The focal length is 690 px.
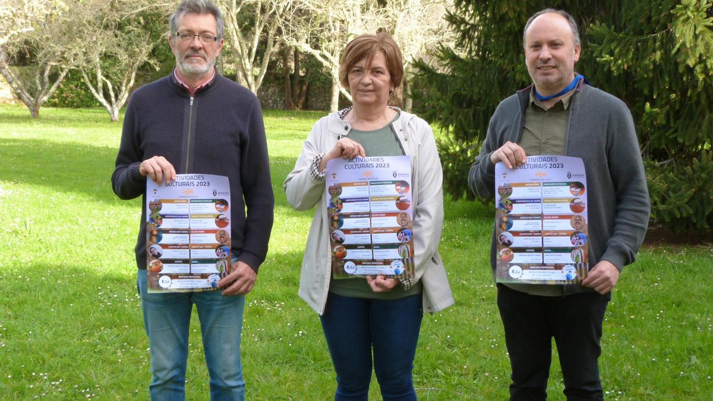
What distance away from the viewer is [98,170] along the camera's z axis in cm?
1527

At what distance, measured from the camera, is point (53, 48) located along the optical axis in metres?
28.5

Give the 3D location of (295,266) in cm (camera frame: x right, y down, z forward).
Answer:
(-68, 73, 763)

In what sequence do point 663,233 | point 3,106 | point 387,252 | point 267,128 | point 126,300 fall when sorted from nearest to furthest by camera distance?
point 387,252 → point 126,300 → point 663,233 → point 267,128 → point 3,106

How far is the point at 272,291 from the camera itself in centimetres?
659

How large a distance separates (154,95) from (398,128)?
111cm

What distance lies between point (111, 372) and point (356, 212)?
9.31 feet

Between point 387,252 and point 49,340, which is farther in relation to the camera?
point 49,340

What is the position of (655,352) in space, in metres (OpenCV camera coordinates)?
(2.18, 1.11, 5.00)

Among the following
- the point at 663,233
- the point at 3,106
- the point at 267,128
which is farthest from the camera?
the point at 3,106

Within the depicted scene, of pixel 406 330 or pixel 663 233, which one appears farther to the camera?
pixel 663 233

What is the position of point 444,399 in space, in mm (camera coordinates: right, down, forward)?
(569, 1293, 4461)

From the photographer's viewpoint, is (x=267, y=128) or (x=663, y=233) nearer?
(x=663, y=233)

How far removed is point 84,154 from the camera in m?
17.8

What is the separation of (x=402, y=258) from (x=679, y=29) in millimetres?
5260

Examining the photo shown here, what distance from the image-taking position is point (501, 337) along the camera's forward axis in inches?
214

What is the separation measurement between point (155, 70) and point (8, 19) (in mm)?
15870

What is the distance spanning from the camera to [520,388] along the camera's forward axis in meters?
3.27

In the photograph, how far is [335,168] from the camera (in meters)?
2.97

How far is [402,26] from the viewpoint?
2389 cm

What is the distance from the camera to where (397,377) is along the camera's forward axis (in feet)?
10.3

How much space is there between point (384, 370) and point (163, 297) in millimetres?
1059

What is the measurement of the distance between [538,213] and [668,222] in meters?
5.62
